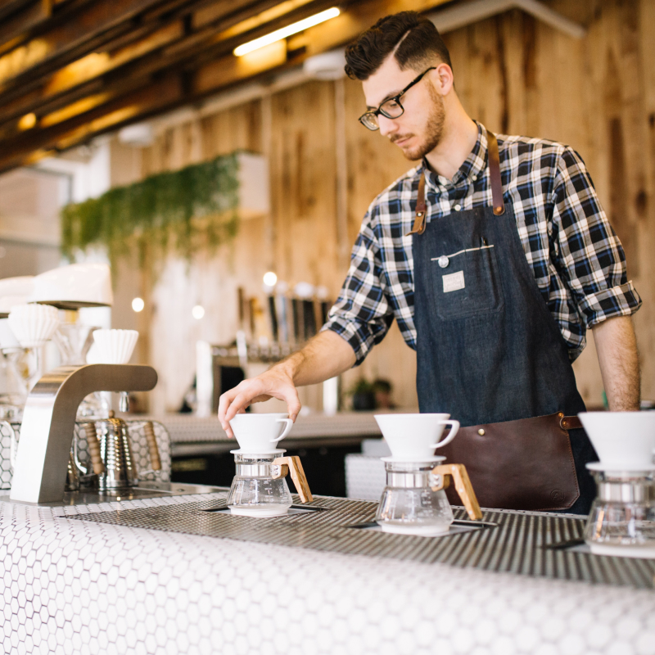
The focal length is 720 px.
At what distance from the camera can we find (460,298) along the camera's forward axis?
1.59 meters

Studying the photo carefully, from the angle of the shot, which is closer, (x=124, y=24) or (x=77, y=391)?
(x=77, y=391)

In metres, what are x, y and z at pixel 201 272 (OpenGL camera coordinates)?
(-1.15, 0.51, -6.63)

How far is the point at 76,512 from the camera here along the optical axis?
3.68ft

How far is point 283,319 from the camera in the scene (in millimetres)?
4355

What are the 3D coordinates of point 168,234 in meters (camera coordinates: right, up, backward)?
(-1.40, 0.82, -6.37)

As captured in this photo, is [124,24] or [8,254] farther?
[8,254]

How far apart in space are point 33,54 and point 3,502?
3.36 m

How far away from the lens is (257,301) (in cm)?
452

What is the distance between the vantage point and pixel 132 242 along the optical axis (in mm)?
6656

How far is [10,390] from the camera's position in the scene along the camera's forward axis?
180 centimetres

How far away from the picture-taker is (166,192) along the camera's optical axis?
620 centimetres

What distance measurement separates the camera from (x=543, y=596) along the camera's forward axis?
568 millimetres

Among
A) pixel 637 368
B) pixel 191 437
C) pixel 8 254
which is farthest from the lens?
pixel 8 254

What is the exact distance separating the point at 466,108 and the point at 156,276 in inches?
128

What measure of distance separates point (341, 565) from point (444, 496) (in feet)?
0.70

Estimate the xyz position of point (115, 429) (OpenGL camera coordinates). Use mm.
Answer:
(-419, -201, -1427)

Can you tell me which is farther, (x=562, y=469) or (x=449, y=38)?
(x=449, y=38)

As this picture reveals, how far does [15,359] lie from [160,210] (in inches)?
189

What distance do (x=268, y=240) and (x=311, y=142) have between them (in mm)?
884

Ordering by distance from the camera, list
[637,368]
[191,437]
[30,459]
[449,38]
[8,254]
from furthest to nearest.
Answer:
[8,254]
[449,38]
[191,437]
[637,368]
[30,459]

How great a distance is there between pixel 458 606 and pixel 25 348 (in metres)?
1.31

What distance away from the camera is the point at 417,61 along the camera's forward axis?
1637 mm
